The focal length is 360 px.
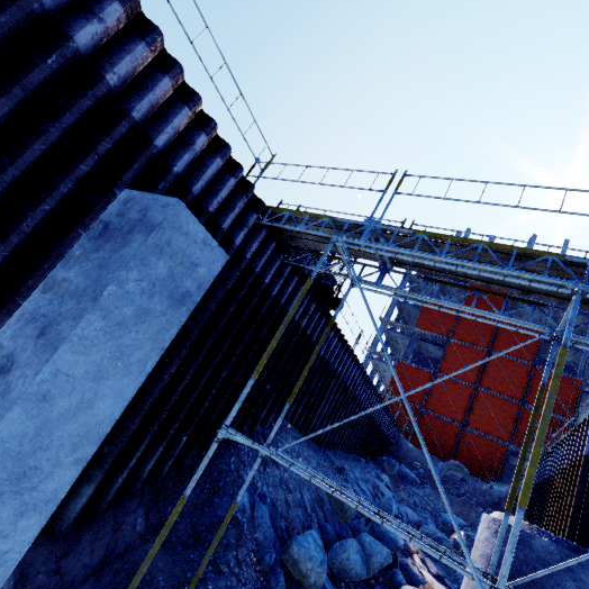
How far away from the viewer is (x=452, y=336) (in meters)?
36.5

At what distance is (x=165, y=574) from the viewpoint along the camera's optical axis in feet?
21.0

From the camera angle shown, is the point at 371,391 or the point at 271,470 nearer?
the point at 271,470

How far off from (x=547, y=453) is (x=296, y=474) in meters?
10.2

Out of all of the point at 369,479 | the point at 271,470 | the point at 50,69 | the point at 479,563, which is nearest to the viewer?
the point at 50,69

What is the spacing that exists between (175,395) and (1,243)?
4.12m

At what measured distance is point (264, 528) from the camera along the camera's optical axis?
8319 millimetres

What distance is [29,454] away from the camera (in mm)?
2009

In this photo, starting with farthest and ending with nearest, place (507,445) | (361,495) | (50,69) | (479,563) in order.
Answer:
(507,445) → (361,495) → (479,563) → (50,69)

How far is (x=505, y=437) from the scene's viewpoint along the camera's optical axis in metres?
29.9

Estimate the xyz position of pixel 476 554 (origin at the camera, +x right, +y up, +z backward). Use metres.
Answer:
(3.31, -4.74, -6.15)

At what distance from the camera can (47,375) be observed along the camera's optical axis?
6.52 feet

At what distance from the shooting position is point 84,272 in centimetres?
230

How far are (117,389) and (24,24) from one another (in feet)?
15.6

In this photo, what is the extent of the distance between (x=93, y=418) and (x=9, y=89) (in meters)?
4.38

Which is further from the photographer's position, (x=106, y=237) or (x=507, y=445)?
(x=507, y=445)

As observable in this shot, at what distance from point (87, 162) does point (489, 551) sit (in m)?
8.85

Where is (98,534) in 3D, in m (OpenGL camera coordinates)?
(-3.49, -4.32, -6.59)

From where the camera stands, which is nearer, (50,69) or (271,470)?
(50,69)

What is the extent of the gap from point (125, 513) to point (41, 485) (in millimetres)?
6141

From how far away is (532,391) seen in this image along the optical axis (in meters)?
31.0

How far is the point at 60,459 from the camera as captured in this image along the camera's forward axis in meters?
2.14

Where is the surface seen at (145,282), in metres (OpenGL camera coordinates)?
(-0.91, 0.07, -2.31)
